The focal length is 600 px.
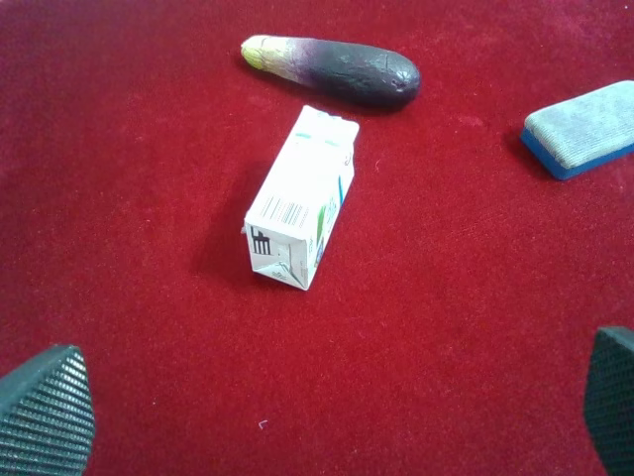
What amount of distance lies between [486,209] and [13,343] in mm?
334

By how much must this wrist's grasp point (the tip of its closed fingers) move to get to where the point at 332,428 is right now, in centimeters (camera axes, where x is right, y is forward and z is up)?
(0.3, 23.5, -8.3)

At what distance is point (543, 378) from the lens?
14.93 inches

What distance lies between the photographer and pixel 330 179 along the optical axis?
1.254 ft

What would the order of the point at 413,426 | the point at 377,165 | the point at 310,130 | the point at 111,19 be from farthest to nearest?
the point at 111,19 → the point at 377,165 → the point at 310,130 → the point at 413,426

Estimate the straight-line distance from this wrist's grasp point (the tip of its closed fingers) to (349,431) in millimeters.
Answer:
249

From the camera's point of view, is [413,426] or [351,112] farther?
[351,112]

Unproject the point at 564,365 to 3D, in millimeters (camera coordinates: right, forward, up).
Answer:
(154, 385, -79)

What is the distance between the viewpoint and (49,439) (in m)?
0.103

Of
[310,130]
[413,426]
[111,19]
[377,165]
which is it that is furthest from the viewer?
[111,19]

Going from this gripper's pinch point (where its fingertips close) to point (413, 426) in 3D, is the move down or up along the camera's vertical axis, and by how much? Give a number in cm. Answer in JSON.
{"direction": "down", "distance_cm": 8.3}

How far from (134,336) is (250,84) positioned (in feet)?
0.793

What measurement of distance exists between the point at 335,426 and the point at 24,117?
0.344 m

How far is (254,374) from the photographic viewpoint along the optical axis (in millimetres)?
371

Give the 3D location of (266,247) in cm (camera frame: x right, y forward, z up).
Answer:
(-3.4, 37.9, -0.5)

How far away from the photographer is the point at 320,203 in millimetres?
371

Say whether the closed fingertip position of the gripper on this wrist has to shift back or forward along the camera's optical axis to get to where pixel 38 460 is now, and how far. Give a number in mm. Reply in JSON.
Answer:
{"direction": "back", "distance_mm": 20}

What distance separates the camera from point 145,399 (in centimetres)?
36.0

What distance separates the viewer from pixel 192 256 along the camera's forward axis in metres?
0.418

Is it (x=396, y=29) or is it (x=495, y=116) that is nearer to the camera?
(x=495, y=116)

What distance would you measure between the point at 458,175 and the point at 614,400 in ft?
1.221

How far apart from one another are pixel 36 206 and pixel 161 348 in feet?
0.492

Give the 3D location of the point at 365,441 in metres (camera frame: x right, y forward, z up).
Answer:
(0.026, 0.351, -0.117)

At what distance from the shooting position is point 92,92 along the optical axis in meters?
0.502

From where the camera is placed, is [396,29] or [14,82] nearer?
[14,82]

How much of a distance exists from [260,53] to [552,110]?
0.791 ft

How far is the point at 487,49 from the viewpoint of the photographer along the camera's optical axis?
0.556 meters
